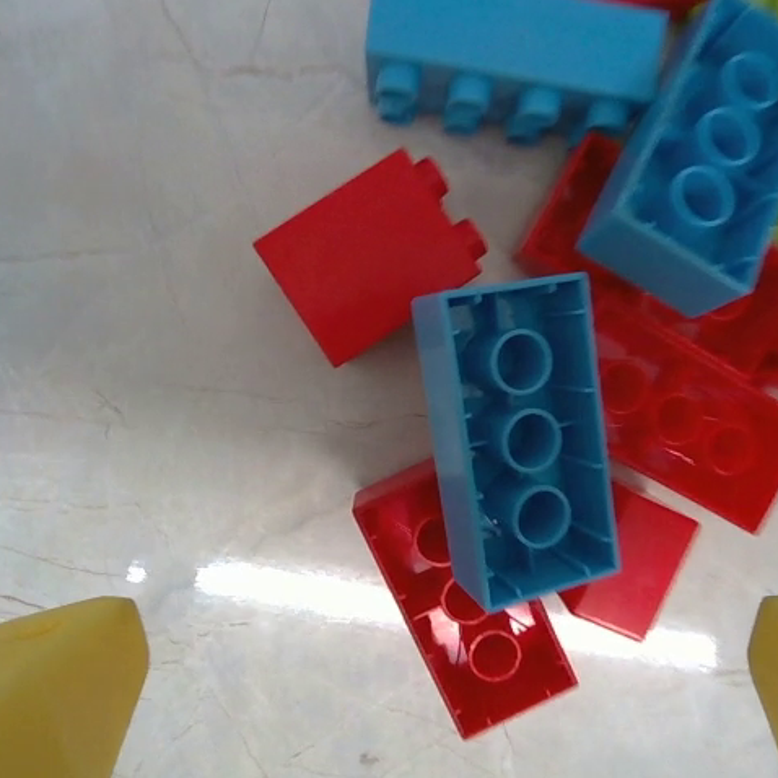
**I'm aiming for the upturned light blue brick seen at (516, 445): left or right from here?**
Right

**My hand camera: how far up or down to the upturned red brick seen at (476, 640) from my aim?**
Down by 0.05 m

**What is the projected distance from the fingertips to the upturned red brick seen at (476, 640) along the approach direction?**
0.04 m

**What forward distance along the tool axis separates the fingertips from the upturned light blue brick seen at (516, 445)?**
0.05 m

